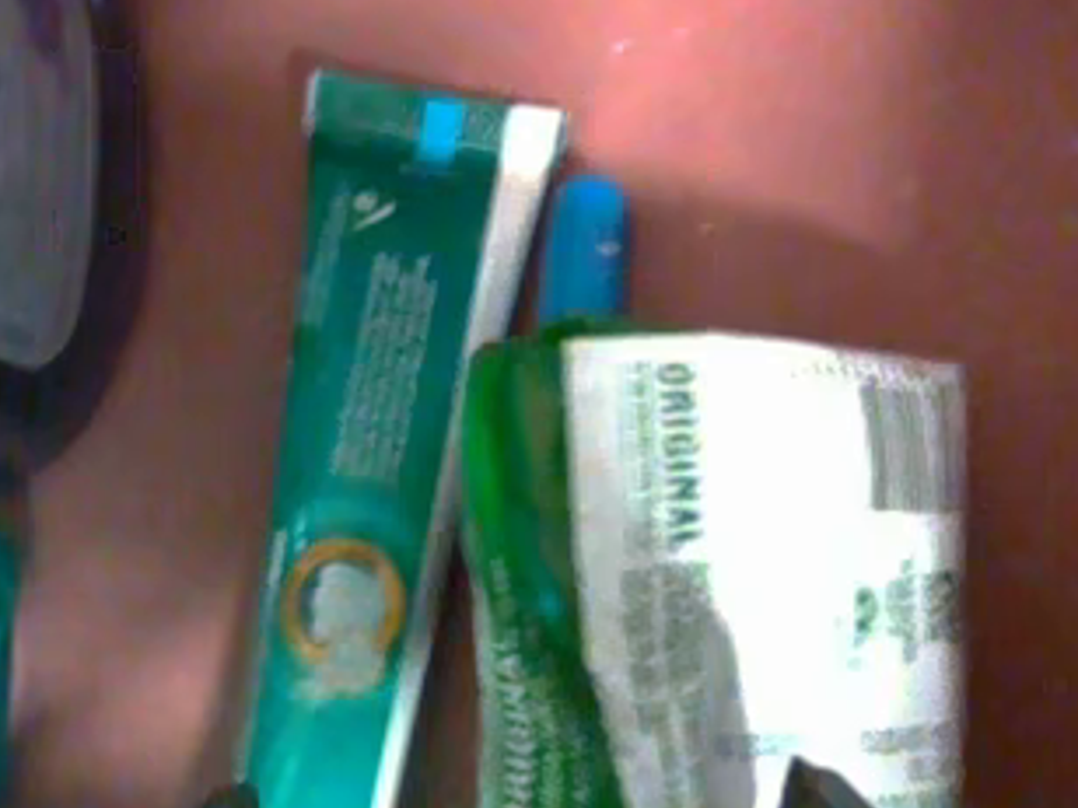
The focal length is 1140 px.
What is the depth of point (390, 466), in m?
0.143
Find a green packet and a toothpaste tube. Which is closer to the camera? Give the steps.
Green packet: pixel (712, 473), depth ≈ 10.7 cm
Toothpaste tube: pixel (432, 166), depth ≈ 15.3 cm
Comparison: 10.7 < 15.3
Closer to the camera: green packet
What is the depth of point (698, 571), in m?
0.106
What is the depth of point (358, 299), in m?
0.149
